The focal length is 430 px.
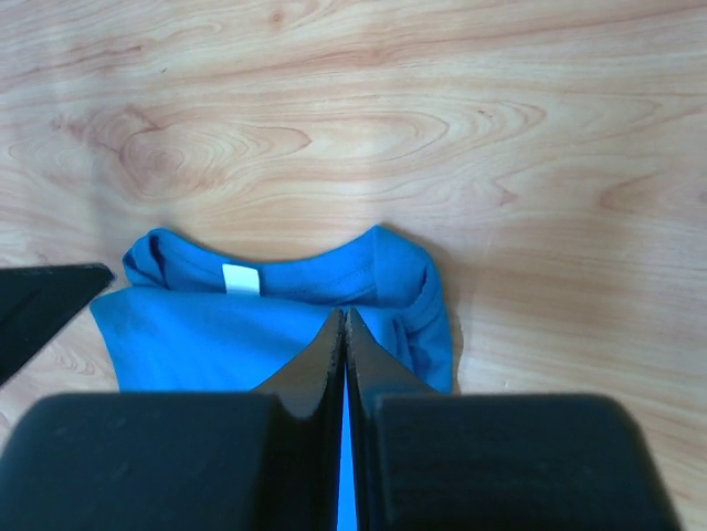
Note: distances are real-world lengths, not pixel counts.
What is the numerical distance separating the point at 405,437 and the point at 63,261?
1.254ft

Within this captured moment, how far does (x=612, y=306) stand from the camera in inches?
5.27

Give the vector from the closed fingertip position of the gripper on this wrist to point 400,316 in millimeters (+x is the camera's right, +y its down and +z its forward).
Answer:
(20, -1, 10)

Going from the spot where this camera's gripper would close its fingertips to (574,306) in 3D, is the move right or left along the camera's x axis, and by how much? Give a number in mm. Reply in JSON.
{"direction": "right", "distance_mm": 76}

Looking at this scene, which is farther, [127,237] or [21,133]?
[21,133]

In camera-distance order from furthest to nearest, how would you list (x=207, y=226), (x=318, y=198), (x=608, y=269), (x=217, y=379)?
1. (x=207, y=226)
2. (x=217, y=379)
3. (x=318, y=198)
4. (x=608, y=269)

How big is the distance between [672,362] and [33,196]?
424 mm

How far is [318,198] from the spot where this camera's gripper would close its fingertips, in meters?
0.064

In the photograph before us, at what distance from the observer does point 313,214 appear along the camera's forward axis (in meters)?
0.192

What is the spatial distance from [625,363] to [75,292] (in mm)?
259

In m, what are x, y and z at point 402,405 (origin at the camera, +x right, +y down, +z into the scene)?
(0.004, 0.011, 0.033)

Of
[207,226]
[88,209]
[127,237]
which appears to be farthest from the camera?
[88,209]

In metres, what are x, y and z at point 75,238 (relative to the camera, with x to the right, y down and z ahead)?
(-0.205, -0.019, 0.318)

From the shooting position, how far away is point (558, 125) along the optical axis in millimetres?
133

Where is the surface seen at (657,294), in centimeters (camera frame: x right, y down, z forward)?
(9.3, 0.9, 12.7)

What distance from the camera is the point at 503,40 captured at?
5.38 inches

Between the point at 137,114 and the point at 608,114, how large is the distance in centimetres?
23.9

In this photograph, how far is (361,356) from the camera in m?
0.100

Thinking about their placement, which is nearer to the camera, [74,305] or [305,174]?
[305,174]

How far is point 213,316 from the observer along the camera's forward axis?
0.700 feet

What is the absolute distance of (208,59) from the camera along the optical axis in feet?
0.688

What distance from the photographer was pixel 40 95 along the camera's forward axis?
1.009ft

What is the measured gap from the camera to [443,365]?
16.2 cm

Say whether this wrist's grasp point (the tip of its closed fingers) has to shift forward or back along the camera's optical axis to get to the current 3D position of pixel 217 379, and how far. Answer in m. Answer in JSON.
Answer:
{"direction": "forward", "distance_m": 0.061}

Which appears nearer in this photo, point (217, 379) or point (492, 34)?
point (492, 34)

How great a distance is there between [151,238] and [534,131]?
8.21 inches

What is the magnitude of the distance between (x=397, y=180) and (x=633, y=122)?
7.8 cm
